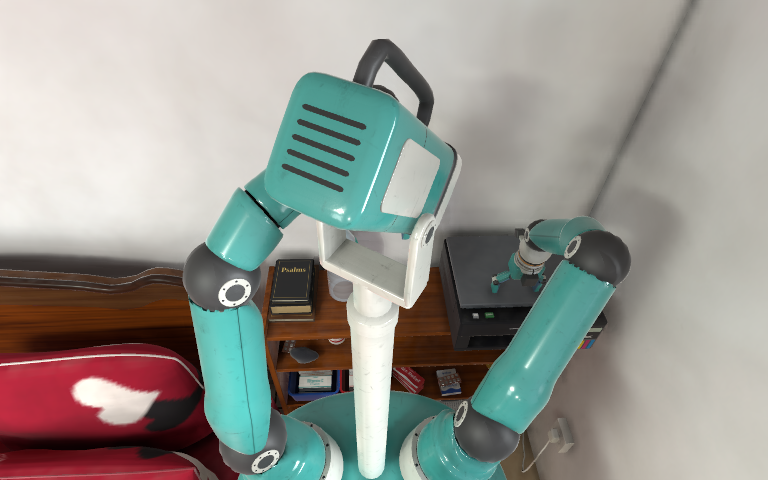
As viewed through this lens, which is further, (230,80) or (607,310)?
(607,310)

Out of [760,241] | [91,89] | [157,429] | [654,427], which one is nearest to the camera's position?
[760,241]

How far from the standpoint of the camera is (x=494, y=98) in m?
1.02

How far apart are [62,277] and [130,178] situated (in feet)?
0.96

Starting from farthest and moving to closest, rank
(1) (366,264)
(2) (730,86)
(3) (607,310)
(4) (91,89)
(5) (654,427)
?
(3) (607,310)
(5) (654,427)
(4) (91,89)
(2) (730,86)
(1) (366,264)

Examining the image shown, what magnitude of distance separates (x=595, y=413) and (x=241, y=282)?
1187 millimetres

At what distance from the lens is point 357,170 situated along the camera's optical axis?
0.890 feet

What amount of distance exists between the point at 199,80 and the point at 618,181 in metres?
1.04

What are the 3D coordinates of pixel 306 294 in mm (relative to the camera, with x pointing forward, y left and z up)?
(1248, 216, -152)

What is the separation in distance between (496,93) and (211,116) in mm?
651

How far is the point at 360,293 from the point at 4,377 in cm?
100.9

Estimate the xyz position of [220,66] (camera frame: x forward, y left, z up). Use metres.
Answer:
(0.938, 0.343, 0.364)

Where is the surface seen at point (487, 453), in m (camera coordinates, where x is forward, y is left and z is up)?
(0.721, -0.167, -0.344)

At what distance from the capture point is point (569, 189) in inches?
48.76

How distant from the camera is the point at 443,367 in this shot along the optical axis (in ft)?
5.42

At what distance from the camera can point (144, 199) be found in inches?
46.62

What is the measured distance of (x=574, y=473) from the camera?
4.728ft

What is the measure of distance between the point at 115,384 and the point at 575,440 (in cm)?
132.3

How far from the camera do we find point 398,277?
0.44 meters

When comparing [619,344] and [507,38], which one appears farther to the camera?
[619,344]

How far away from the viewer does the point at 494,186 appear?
1216 mm

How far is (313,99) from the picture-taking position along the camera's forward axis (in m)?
0.28

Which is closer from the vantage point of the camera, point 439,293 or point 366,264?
point 366,264
